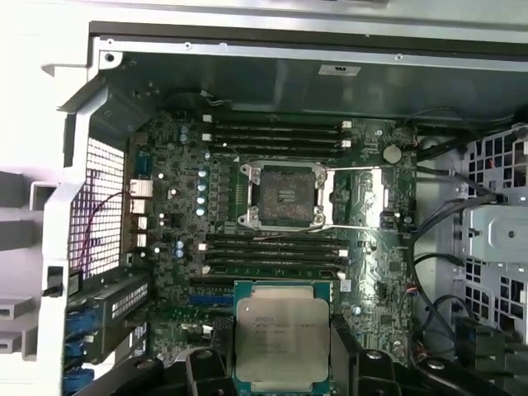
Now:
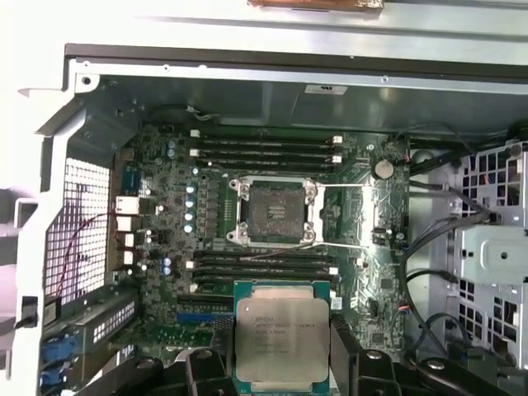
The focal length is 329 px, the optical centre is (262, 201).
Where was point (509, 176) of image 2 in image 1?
[515, 159]
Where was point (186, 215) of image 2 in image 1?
[198, 199]
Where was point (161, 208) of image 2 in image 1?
[173, 192]
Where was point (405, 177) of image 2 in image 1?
[412, 163]
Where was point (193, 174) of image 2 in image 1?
[205, 159]
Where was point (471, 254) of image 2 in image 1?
[478, 233]
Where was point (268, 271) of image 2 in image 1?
[278, 254]
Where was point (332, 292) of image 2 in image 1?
[341, 275]
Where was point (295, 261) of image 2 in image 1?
[305, 244]
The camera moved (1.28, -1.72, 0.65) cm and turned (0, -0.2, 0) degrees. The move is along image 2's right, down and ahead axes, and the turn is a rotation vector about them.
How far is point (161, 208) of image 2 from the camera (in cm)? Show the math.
In image 1: (173, 192)
Lens distortion: small
Without the rotation = (173, 192) rotated by (0, 0.2, 0) degrees = (174, 192)
Parallax in y = 192 − 208 = -16 px
Pixels from centre = 192 − 201 = -9 px
Depth = (focal length × move down − pixels from centre × move ahead) ÷ parallax = (329 × (-1.72) − (-9) × 0.65) ÷ (-16) = (-565.88 − (-5.85)) ÷ (-16) = -560.03 ÷ (-16) = 35.0 cm
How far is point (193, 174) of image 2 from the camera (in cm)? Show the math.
In image 1: (205, 159)
Lens distortion: small
Without the rotation = (205, 159) rotated by (0, 0.2, 0) degrees = (206, 159)
Parallax in y = 159 − 174 = -15 px
Pixels from centre = 159 − 201 = -42 px
Depth = (focal length × move down − pixels from centre × move ahead) ÷ parallax = (329 × (-1.72) − (-42) × 0.65) ÷ (-15) = (-565.88 − (-27.3)) ÷ (-15) = -538.58 ÷ (-15) = 35.9 cm
